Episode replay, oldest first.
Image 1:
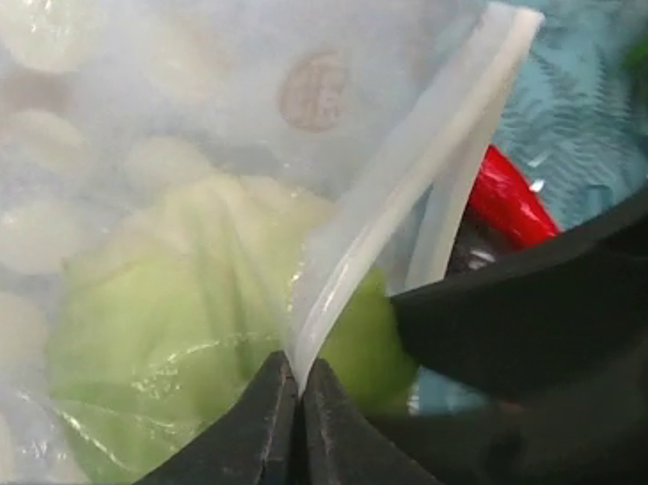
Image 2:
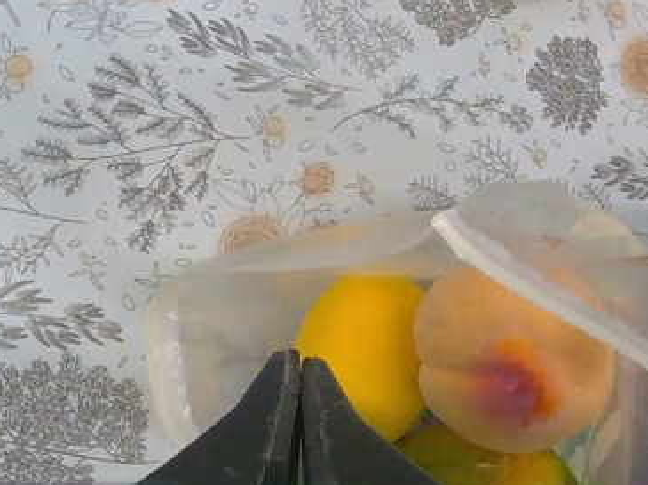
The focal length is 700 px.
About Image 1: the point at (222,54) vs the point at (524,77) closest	the point at (222,54)
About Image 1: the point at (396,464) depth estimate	8.6 centimeters
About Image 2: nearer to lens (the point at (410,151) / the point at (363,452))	the point at (363,452)
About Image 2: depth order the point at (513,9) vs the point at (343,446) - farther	the point at (513,9)
